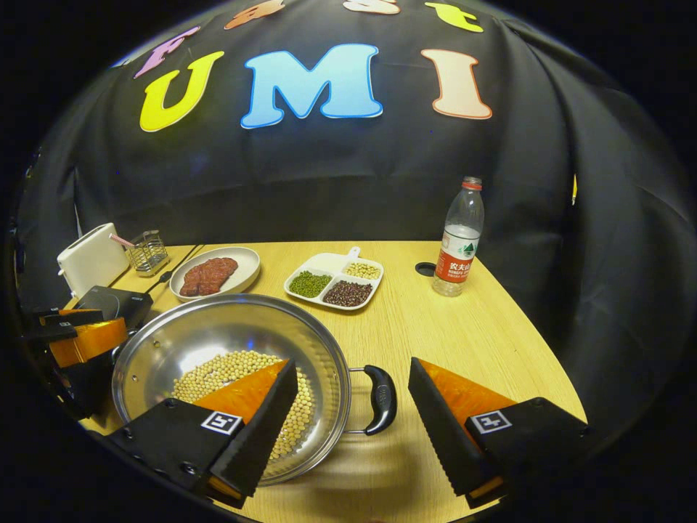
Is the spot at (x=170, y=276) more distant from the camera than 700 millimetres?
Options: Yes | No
No
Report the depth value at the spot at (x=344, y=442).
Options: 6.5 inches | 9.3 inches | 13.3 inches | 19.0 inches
6.5 inches
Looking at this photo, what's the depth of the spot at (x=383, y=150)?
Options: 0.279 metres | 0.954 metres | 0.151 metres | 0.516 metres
0.516 metres
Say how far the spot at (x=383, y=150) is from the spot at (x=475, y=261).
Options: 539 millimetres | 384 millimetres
384 millimetres
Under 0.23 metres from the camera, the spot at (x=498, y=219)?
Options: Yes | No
No
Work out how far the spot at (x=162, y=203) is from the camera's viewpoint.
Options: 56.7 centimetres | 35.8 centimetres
56.7 centimetres
